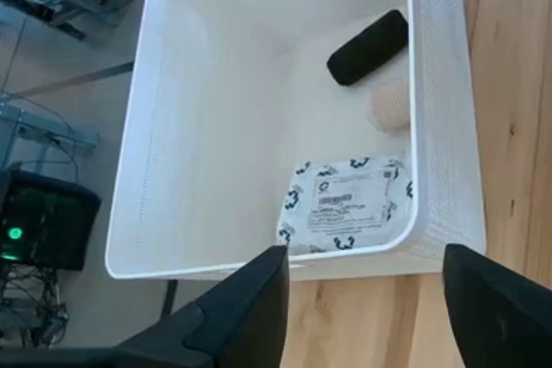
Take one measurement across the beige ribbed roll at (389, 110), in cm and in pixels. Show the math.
Real size ≈ 6.0 cm
Endpoints: (389, 82), (389, 132)
Size in the image = 132 − 82 = 50 px
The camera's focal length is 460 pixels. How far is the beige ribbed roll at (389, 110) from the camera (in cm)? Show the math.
Depth = focal length × real size ÷ size in the image = 460 × 6.0 ÷ 50 = 55.2 cm
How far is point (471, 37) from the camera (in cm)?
50.7
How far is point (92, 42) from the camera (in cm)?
331.1
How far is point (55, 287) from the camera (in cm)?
260.7
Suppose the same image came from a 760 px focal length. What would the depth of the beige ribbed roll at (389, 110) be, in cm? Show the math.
Depth = focal length × real size ÷ size in the image = 760 × 6.0 ÷ 50 = 91.2 cm
